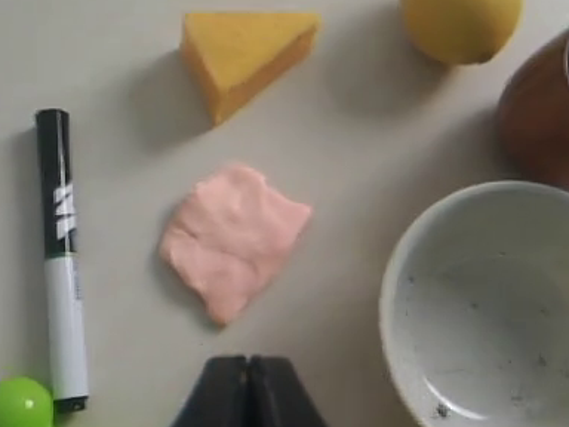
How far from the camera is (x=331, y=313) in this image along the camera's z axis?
1.180 feet

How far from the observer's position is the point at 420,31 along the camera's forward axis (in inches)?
15.12

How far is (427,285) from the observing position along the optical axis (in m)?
0.361

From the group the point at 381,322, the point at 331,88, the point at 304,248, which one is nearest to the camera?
the point at 381,322

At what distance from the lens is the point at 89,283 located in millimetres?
347

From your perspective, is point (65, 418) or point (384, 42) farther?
point (384, 42)

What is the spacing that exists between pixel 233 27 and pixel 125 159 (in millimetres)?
86

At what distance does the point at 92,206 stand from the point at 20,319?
0.210 ft

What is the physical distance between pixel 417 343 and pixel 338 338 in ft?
0.123

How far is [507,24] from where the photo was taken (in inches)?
14.69

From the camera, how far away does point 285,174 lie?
37.8cm

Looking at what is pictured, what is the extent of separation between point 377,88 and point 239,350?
16.1 cm

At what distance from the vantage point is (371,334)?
36.0cm

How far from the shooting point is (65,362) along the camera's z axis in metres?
0.323

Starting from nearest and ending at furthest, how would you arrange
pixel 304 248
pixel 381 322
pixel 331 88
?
1. pixel 381 322
2. pixel 304 248
3. pixel 331 88

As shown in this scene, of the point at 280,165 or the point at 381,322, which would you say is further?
the point at 280,165

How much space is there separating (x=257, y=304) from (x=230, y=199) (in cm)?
5.4

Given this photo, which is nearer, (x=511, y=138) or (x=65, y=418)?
(x=65, y=418)

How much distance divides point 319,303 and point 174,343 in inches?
2.90

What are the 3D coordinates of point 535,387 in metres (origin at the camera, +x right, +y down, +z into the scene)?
(0.119, 0.083, 0.356)

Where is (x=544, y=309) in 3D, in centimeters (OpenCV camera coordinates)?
(12.7, 4.7, 36.8)

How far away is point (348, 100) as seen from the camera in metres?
0.396

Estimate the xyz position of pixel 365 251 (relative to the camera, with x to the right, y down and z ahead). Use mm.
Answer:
(41, 19, 372)
